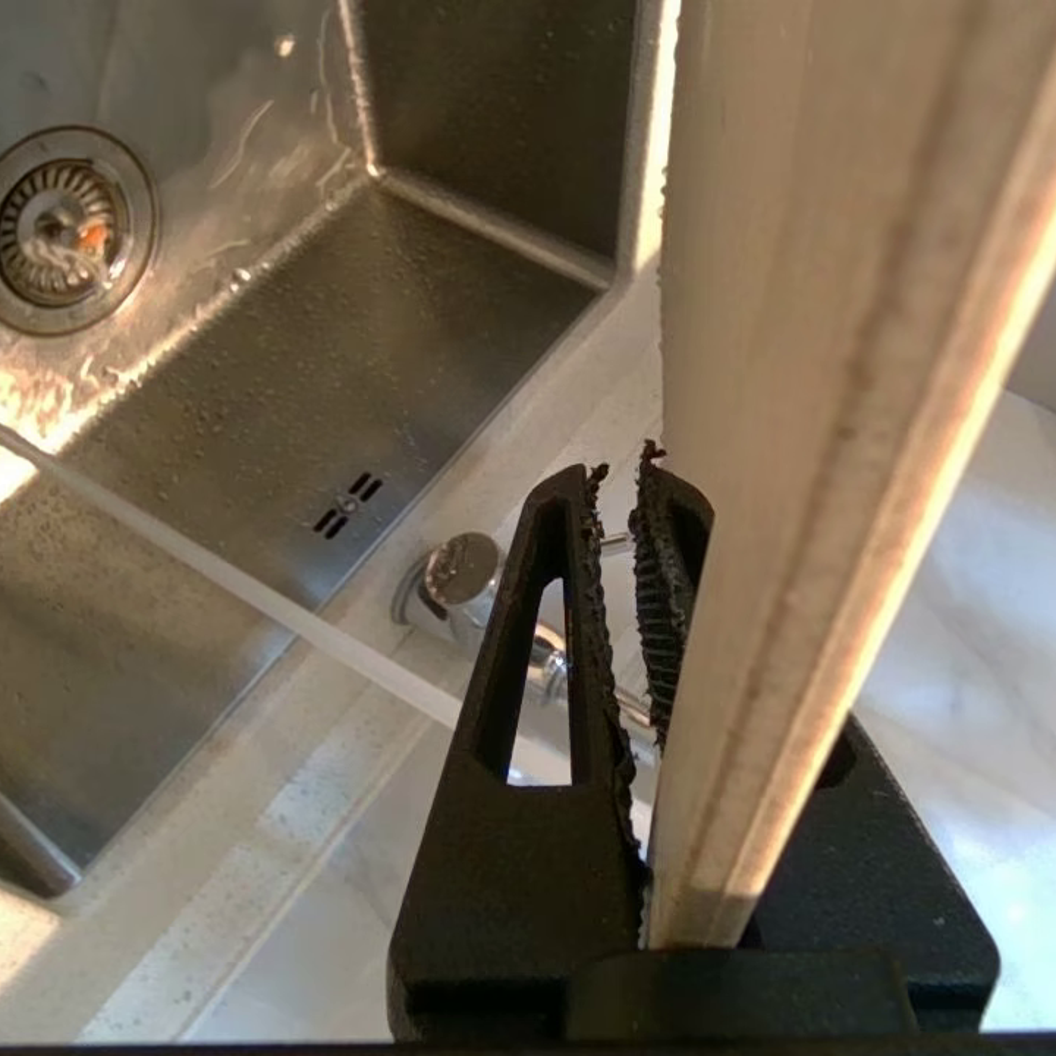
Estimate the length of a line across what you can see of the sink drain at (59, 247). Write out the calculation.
Real size ≈ 11.1 cm
Edges: (59, 128), (59, 333)
Size in pixels = 333 - 128 = 205 px
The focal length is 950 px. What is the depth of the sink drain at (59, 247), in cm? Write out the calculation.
Distance from the camera = focal length · real size / size in pixels = 950 · 11.1 / 205 = 51.4 cm
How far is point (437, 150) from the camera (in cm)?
65.8
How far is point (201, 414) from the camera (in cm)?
58.7
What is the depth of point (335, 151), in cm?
65.3
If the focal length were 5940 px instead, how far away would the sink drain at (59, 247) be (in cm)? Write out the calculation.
Distance from the camera = focal length · real size / size in pixels = 5940 · 11.1 / 205 = 321.6 cm
